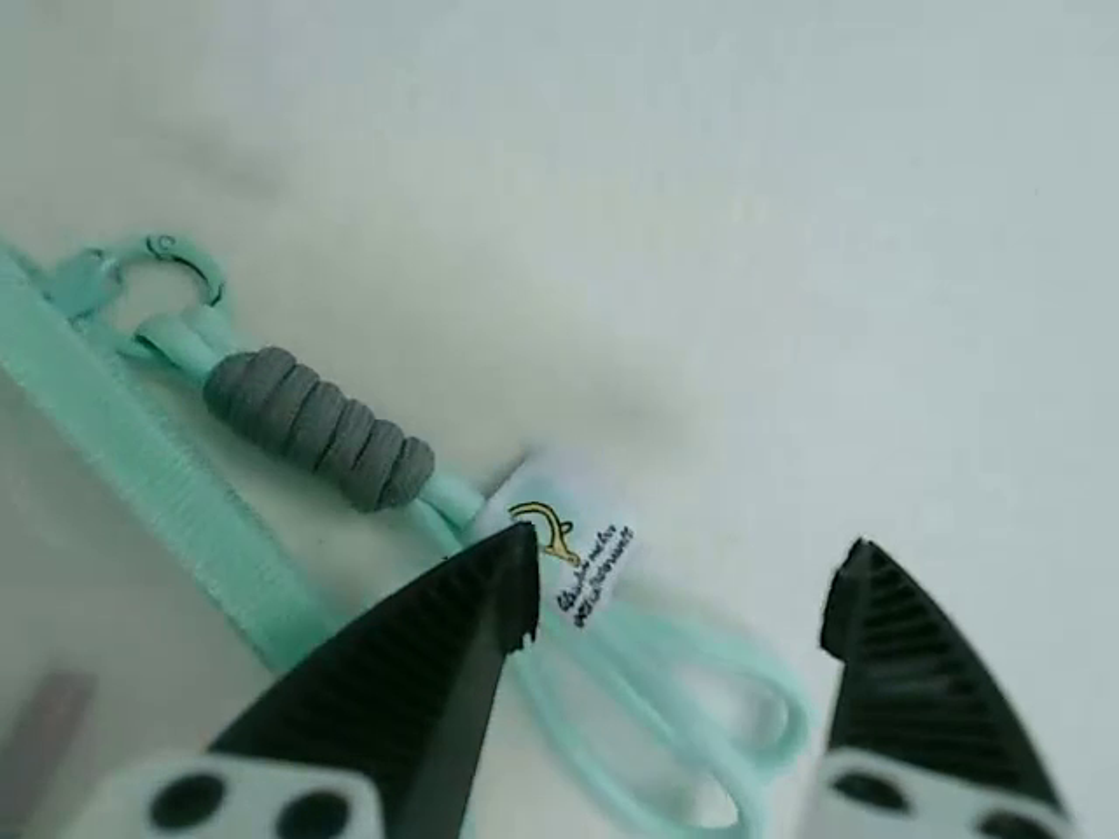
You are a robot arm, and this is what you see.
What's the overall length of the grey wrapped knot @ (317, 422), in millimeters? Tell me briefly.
Roughly 45 millimetres at its longest.
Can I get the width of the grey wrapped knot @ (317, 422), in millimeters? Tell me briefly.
Just about 17 millimetres.
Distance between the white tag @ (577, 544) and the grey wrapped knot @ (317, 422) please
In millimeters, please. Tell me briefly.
About 59 millimetres apart.
